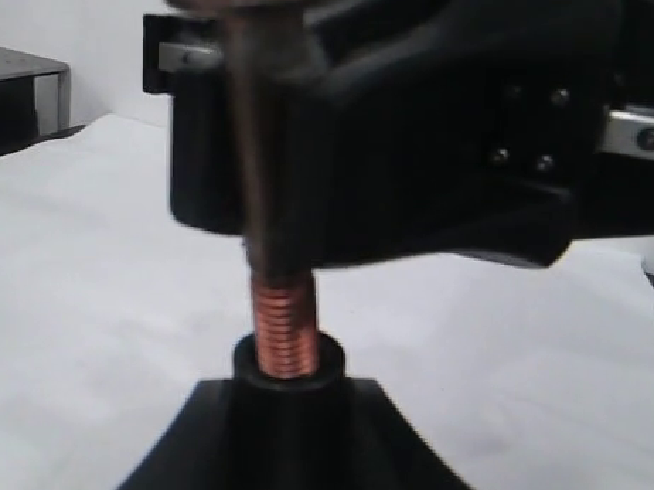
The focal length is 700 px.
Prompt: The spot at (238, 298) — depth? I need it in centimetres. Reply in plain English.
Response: Around 47.8 cm.

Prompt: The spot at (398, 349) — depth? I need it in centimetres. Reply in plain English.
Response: Around 45.7 cm.

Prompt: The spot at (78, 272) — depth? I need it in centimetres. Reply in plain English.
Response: Around 46.8 cm.

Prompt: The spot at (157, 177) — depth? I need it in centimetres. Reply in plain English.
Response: Around 66.6 cm.

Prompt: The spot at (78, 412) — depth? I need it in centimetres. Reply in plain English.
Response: Around 34.0 cm.

